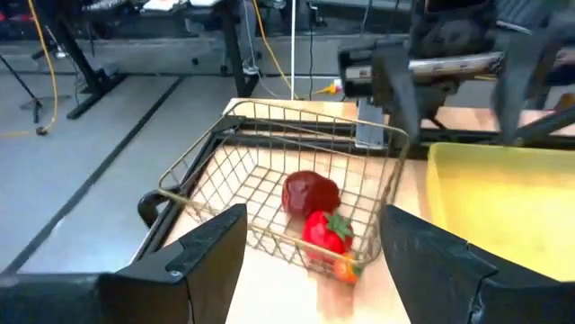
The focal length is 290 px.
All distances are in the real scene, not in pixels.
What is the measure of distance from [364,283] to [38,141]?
2647mm

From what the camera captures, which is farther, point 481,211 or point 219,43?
point 219,43

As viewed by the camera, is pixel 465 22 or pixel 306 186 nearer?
pixel 465 22

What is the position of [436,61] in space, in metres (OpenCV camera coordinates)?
(0.119, -0.084, 0.235)

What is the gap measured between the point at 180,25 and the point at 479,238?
3.450 metres

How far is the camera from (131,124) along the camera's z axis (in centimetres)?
217.9

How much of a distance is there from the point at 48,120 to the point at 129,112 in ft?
2.206

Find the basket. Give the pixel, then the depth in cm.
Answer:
(270, 171), 53.9 cm

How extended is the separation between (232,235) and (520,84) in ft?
0.725

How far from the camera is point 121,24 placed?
3235 mm

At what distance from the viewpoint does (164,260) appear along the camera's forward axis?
6.3cm

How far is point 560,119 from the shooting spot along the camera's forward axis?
428 mm

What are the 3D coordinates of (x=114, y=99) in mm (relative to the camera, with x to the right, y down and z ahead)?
(-1500, -562, 2465)

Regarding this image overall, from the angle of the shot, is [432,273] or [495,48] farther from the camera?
[495,48]

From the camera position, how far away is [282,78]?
8.137 feet

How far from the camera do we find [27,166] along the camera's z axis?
1.947 metres

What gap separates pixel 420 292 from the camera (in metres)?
0.079

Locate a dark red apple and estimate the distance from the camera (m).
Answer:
[310,191], 0.412 m

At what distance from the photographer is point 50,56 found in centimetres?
303.3
